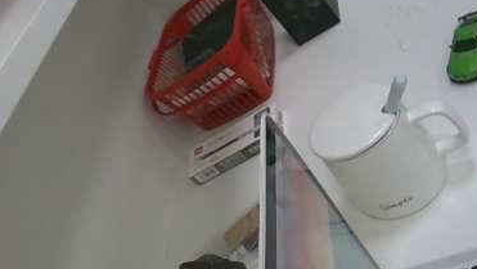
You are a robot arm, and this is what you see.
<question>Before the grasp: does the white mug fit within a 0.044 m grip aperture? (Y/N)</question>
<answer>N</answer>
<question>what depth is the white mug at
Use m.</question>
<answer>I'd estimate 0.412 m.</answer>
